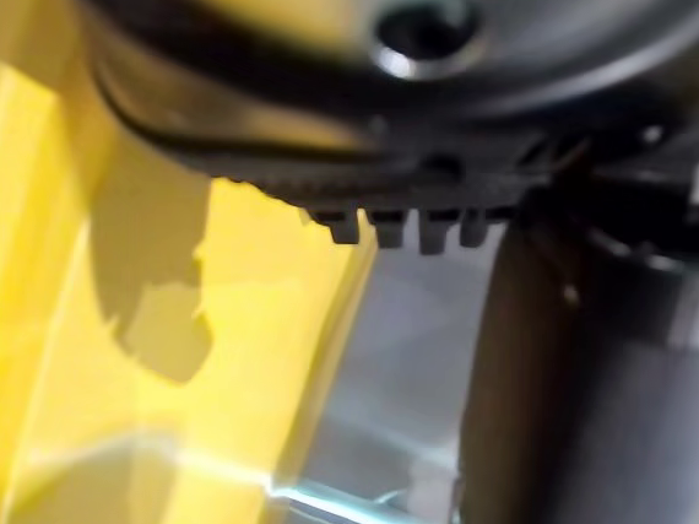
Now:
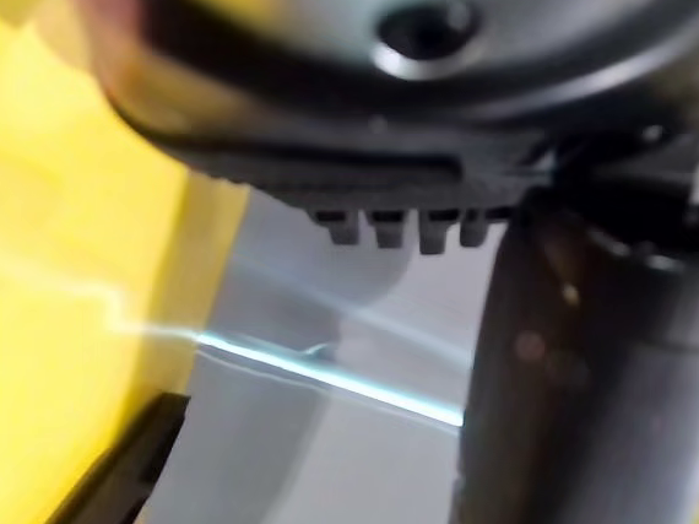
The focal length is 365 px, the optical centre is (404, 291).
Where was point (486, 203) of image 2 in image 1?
on the gripper
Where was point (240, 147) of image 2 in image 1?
on the gripper
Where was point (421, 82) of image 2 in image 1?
on the gripper
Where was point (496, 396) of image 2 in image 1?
on the gripper
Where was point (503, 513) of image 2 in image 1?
on the gripper
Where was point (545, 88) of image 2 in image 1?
on the gripper
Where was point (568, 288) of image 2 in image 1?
on the gripper
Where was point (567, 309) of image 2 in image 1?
on the gripper
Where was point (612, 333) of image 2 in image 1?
on the gripper
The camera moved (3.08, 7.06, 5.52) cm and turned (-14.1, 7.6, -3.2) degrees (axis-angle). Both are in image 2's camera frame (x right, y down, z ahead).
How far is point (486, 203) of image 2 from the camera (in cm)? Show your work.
Match in image 1: it moves with the camera, so can't triangulate
Depth by eye ≈ 7.2 cm
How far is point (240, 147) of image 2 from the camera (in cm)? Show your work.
Match in image 1: it moves with the camera, so can't triangulate
Depth by eye ≈ 5.8 cm
